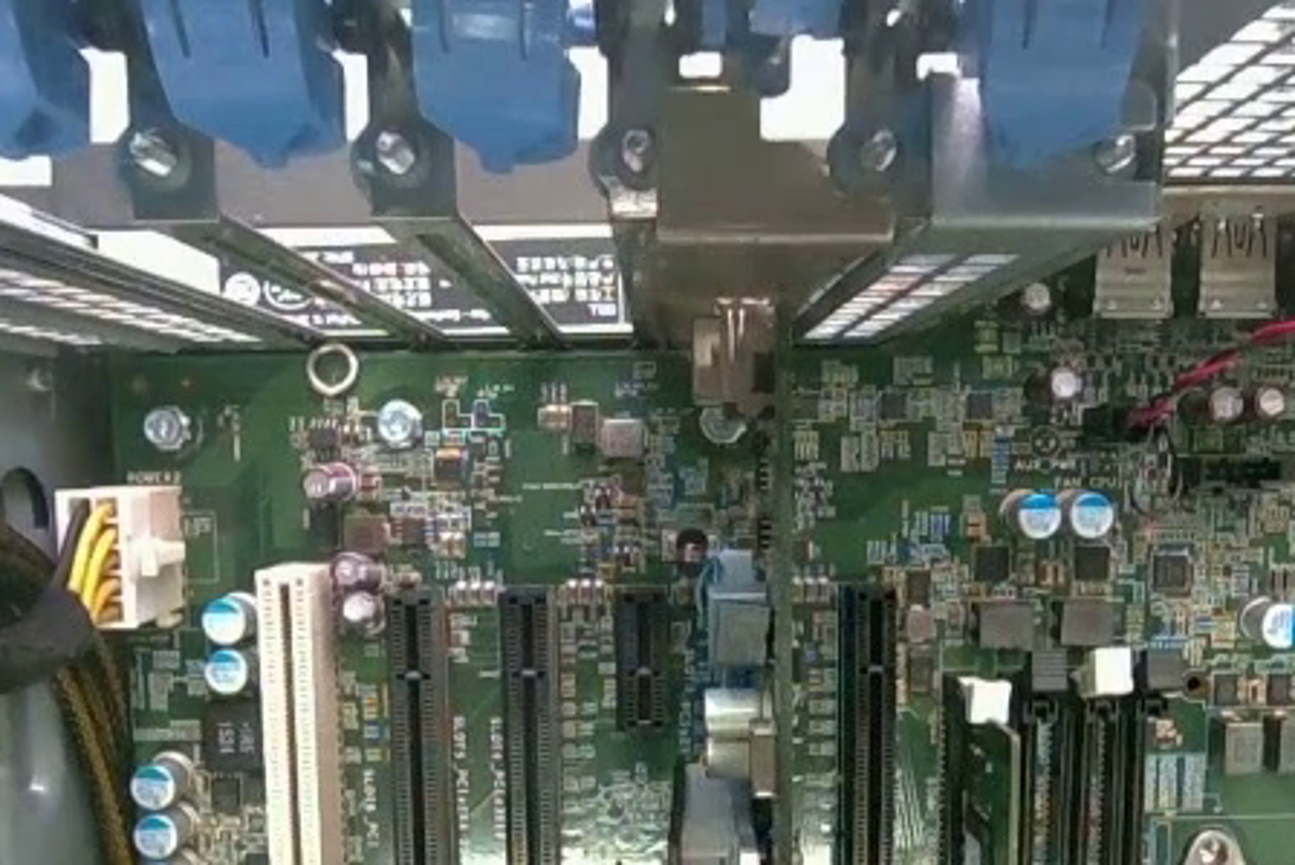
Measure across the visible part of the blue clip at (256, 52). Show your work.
True span: about 1.2 cm
Edges: (161, 78), (320, 35)
Apparent span = sqrt((320 - 161)^2 + (78 - 35)^2) = 165 px
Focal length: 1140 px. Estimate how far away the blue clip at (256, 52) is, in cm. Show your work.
Distance = focal length * true span / apparent span = 1140 * 1.2 / 165 = 8.3 cm
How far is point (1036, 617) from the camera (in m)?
0.21
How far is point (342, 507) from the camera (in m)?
0.21
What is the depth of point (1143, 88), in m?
0.10
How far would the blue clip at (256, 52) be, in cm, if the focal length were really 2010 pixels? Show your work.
Distance = focal length * true span / apparent span = 2010 * 1.2 / 165 = 14.6 cm
